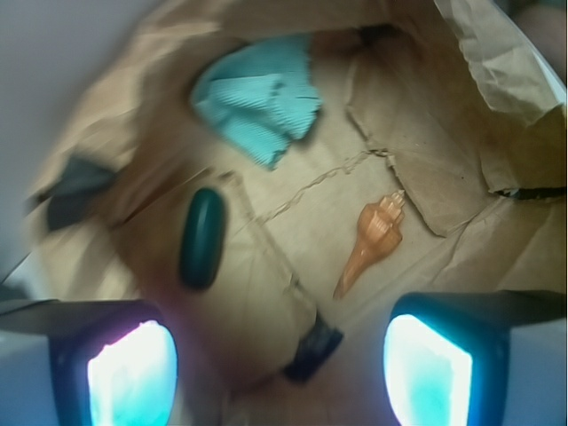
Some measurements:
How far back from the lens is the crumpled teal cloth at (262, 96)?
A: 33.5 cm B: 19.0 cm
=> B
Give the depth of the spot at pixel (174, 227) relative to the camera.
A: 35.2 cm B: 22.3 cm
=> B
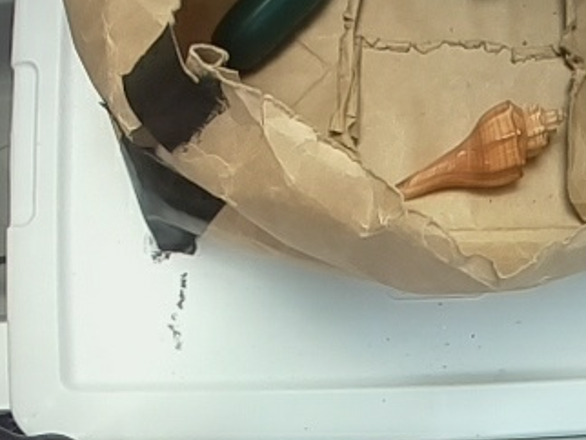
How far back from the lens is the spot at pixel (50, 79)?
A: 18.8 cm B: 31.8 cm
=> B
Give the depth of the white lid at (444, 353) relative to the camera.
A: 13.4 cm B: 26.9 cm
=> B
